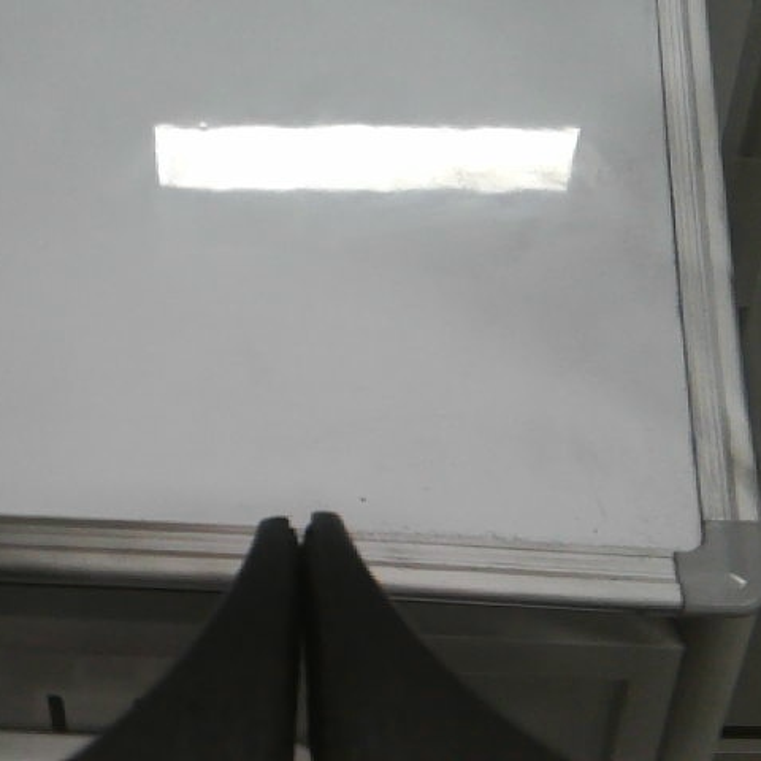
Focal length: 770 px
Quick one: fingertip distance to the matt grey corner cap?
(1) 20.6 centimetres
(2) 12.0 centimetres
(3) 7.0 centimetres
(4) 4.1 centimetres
(1) 20.6 centimetres

